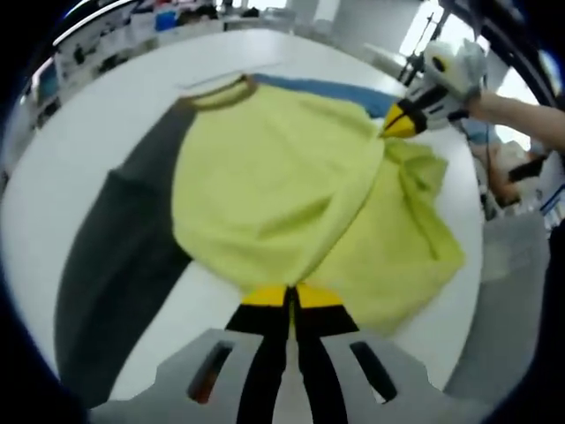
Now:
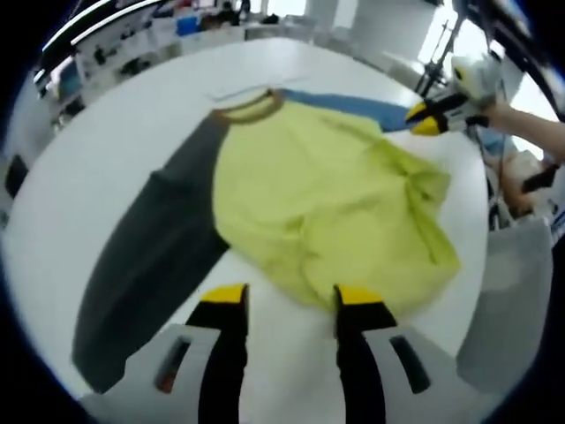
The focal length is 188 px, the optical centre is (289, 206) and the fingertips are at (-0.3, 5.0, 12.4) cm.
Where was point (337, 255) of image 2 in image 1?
[325, 259]
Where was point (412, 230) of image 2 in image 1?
[409, 223]
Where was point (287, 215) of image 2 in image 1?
[261, 216]
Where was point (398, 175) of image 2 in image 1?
[390, 162]
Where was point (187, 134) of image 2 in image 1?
[151, 125]
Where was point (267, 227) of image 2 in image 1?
[238, 231]
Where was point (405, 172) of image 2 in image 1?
[398, 159]
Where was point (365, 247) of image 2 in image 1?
[357, 248]
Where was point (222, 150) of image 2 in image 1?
[187, 141]
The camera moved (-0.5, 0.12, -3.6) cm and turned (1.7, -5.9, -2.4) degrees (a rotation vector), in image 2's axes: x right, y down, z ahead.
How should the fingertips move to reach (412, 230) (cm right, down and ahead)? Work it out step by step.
Same point in image 1: (409, 223)
Lens distortion: too large to triangulate
Estimated depth ≈ 19.5 cm
Right of the camera ≈ 15.3 cm
Down from the camera ≈ 3.1 cm
From the fingertips = (right, down, depth) − fingertips = (15.3, 3.1, 19.5) − (-0.3, 5.0, 12.4) = (15.6, -1.9, 7.1) cm
Would the fingertips close on that exact spot? no
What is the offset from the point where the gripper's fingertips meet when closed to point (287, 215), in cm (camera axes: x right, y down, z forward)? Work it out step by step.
Same point in image 1: (261, 216)
Lens distortion: small
Corrected for the turn = (261, 216) rotated by (-1.7, 5.9, 2.4) degrees = (280, 221)
Parallax in x = 280 − 287 = -7 px, too small to triangulate
Estimated depth ≈ 18.3 cm
Right of the camera = (x − centre x) × depth / focal length = (287 − 289) × 18.3 / 188 = -0.2 cm
Down from the camera = (y − centre y) × depth / focal length = (215 − 206) × 18.3 / 188 = 0.9 cm
From the fingertips = (right, down, depth) − fingertips = (-0.2, 0.9, 18.3) − (-0.3, 5.0, 12.4) = (0.1, -4.1, 5.9) cm
Would the fingertips close on that exact spot? no
